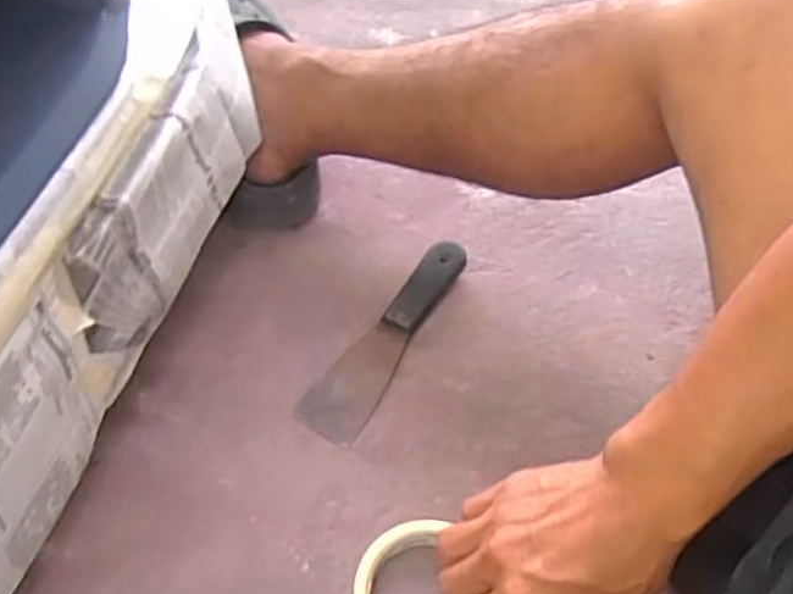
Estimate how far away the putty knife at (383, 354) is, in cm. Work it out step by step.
Edge pixels: (459, 244), (316, 433)
Actual span across the view ≈ 18.3 cm
Apparent span = √((459 - 316)² + (433 - 244)²) = 237 px
Focal length ≈ 780 px
Distance = focal length × actual span / apparent span = 780 × 18.3 / 237 = 60.2 cm
